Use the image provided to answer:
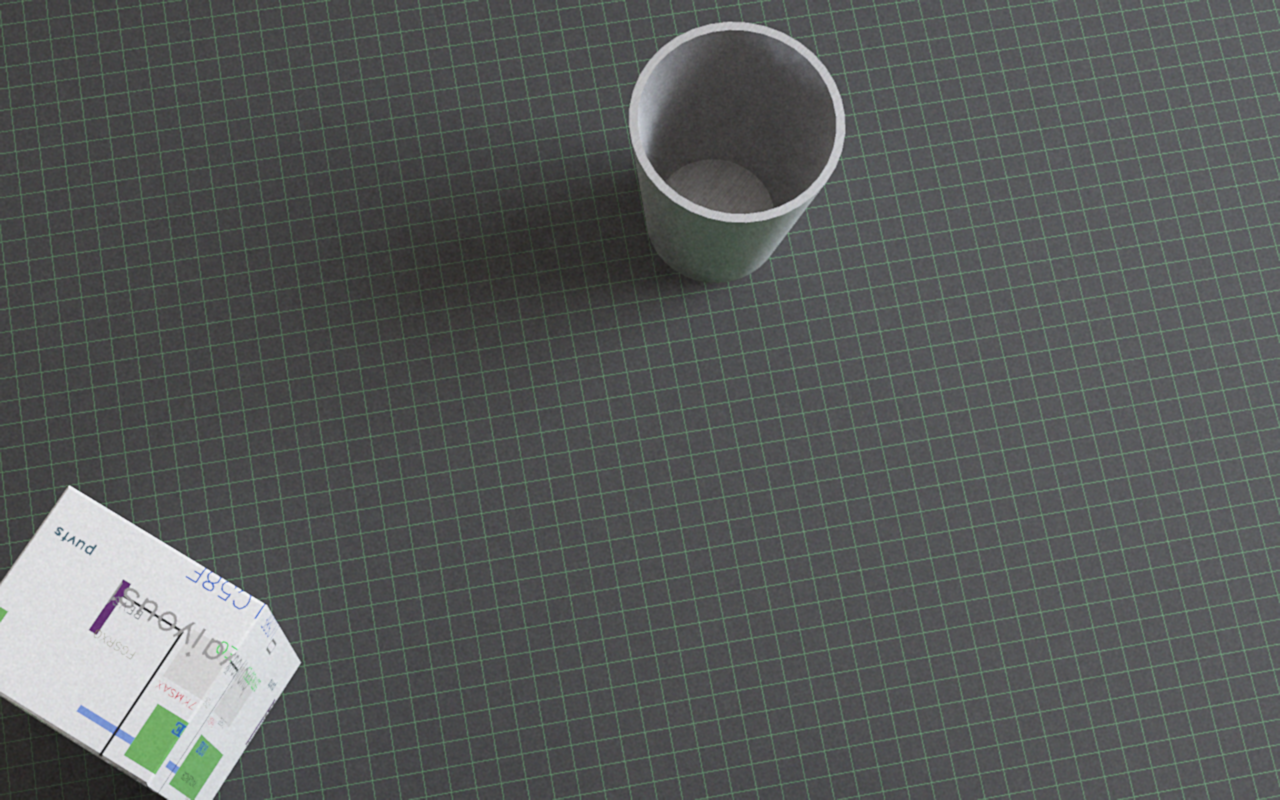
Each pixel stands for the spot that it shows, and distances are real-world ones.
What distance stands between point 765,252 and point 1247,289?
0.658 ft

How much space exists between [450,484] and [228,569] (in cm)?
8.9

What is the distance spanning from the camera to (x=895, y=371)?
33.34 inches

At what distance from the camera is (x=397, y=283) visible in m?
0.846

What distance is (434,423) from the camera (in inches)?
32.70

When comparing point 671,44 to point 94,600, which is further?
point 671,44

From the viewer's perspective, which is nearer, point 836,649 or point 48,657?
point 48,657

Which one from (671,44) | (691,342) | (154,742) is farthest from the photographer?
(691,342)

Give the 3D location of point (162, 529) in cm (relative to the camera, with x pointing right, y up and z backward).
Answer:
(-18.0, -4.9, -81.3)

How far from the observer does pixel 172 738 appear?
0.679m

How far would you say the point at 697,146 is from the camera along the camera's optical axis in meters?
0.852

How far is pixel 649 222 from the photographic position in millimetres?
827

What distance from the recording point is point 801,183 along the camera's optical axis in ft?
2.677

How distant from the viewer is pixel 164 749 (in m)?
0.678

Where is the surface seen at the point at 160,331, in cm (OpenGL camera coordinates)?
(-18.6, 2.7, -83.5)

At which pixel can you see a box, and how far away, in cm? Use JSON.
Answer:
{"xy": [137, 650], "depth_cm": 68.6}

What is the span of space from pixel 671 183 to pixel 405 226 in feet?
0.351

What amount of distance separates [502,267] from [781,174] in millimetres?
115
